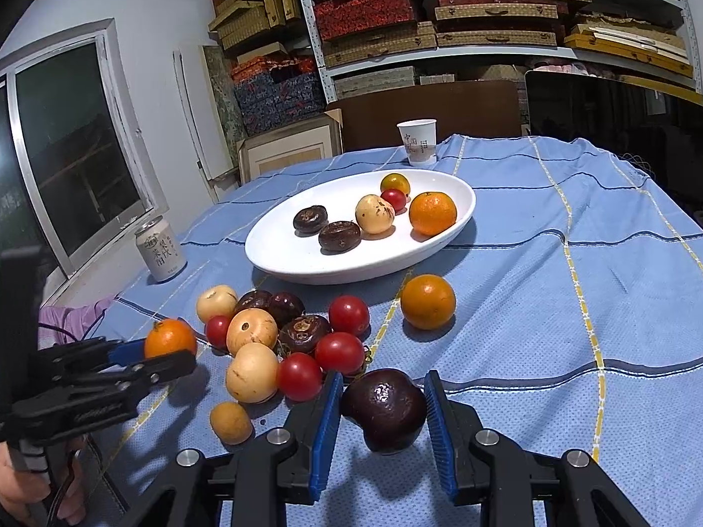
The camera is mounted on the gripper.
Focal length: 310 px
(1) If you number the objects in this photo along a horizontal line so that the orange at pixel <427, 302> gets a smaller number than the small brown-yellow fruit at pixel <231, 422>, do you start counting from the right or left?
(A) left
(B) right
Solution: B
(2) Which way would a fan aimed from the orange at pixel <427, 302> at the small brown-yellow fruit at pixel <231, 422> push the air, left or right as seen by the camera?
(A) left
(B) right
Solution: A
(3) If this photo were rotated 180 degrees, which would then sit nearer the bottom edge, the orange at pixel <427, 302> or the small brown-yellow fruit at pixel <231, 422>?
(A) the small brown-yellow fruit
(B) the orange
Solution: B
